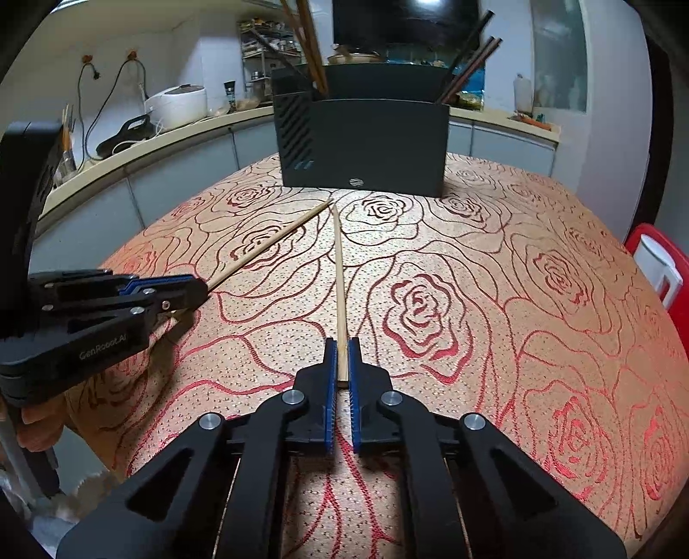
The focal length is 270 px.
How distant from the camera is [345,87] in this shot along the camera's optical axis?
0.263 m

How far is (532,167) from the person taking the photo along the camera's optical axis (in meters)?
0.819

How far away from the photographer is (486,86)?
104.3 centimetres

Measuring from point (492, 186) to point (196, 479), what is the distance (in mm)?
431

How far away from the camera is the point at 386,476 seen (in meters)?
0.083

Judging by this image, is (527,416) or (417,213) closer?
(527,416)

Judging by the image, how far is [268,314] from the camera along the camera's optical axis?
0.154 m

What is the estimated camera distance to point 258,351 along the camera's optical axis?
0.439 feet

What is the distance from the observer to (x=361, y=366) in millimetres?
101

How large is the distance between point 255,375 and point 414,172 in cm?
26.4

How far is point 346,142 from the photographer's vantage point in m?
0.276

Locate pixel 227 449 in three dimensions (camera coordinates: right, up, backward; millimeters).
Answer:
(-35, -51, -63)

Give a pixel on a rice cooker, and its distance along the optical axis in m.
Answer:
(177, 105), 0.747 m

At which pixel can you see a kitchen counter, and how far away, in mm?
[172, 133], 545 mm

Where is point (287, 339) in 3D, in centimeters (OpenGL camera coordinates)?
(-3.0, -3.2, -14.0)

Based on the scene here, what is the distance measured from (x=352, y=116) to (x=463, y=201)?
0.533ft

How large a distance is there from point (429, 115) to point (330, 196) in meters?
0.146

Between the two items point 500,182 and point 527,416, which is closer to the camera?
point 527,416

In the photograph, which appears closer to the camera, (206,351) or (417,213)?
(206,351)
